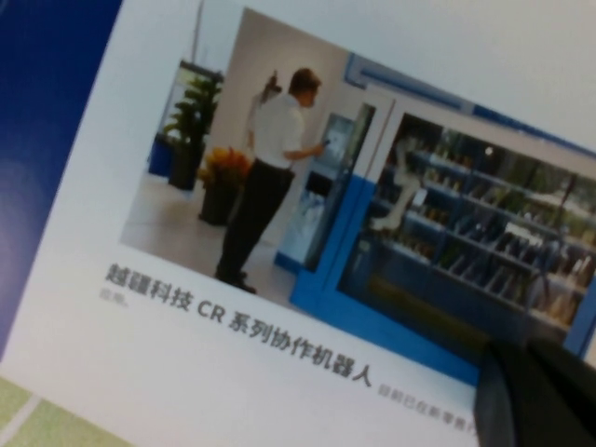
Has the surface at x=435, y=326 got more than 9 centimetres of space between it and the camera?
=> Yes.
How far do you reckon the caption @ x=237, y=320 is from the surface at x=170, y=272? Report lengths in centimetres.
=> I'd say 1.8 centimetres.
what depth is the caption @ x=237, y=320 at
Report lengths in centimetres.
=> It's roughly 12.1 centimetres from the lens.
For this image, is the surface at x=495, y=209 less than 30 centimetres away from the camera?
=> Yes.
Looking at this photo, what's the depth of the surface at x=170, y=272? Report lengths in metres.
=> Somewhere near 0.123 metres.
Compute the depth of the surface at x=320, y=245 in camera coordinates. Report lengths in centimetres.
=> That's 11.9 centimetres.
